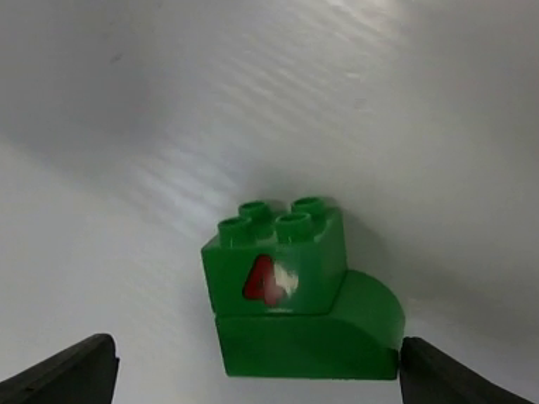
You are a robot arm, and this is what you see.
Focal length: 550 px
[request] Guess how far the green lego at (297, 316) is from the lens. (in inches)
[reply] 5.6 inches
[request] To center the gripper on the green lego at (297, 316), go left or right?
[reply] right
